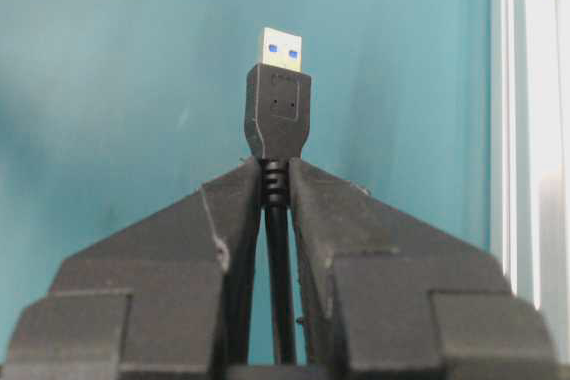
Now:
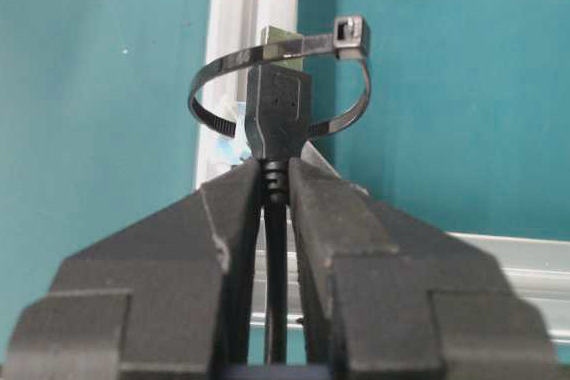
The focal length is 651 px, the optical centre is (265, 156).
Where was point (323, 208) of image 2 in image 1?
on the gripper
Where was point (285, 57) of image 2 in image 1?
moved
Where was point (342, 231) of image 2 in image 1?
on the gripper
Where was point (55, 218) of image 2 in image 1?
out of view
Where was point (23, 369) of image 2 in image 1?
on the gripper
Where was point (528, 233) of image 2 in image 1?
out of view
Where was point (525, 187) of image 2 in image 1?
out of view
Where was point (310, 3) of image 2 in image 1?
out of view
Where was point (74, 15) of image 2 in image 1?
out of view
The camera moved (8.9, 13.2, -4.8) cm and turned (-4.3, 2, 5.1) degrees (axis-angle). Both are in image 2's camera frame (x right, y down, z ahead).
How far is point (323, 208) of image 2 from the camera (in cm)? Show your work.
Match in image 1: it moves with the camera, so can't triangulate
Depth ~ 10.5 cm
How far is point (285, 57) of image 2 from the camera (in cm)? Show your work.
Match in image 1: it moved, so can't triangulate
Depth ~ 16.4 cm
